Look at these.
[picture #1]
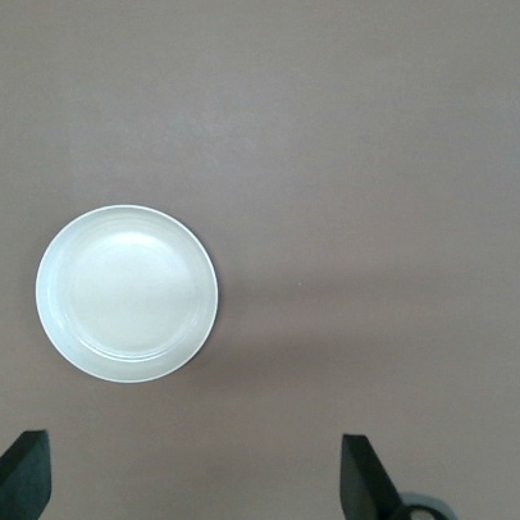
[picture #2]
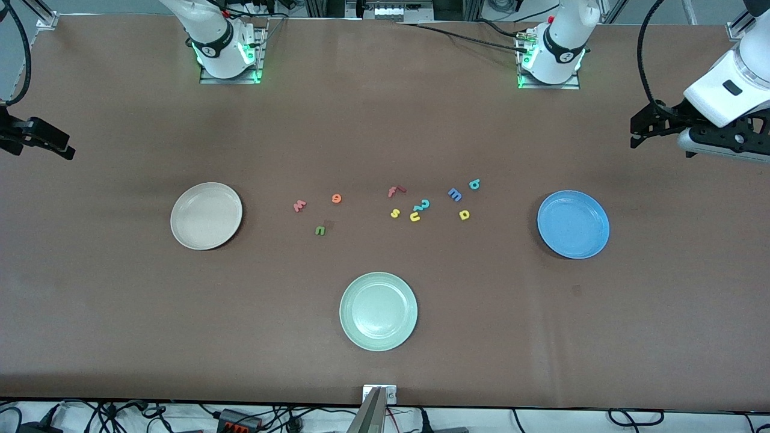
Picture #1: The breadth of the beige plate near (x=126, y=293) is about 198mm.
